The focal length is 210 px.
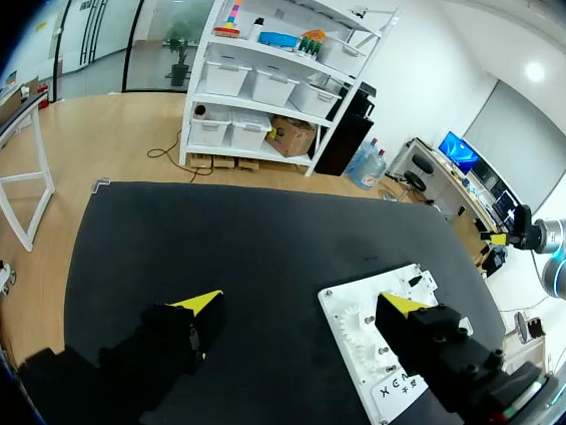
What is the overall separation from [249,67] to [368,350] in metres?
1.48

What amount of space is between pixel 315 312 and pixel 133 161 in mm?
1572

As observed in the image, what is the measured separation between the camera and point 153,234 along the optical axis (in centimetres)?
25.6

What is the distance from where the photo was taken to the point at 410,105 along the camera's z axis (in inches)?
76.48

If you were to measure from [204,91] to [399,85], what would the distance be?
1.95m

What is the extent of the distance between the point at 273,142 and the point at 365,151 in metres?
0.95

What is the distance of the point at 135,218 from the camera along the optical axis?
258 mm

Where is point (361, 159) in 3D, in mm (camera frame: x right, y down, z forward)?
(794, -546, 2018)

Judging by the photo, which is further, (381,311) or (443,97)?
(443,97)

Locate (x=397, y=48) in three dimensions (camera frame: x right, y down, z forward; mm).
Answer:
(1094, -1667, 1401)

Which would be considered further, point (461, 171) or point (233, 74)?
point (461, 171)

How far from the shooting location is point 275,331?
23.3 centimetres

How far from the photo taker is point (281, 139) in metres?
1.66

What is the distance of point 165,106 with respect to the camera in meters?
1.91

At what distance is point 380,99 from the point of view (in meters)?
1.86

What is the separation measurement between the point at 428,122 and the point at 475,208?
1.31 metres

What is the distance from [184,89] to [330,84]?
76.80 inches

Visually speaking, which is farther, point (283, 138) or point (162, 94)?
point (162, 94)

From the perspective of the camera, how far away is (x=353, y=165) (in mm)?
2096

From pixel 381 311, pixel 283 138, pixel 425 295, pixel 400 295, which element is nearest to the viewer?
pixel 381 311

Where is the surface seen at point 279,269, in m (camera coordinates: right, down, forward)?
(-0.005, 0.082, 0.301)

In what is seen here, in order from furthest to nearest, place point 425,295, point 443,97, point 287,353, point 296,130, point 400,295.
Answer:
point 443,97 > point 296,130 > point 425,295 > point 400,295 > point 287,353

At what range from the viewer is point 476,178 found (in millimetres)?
2087
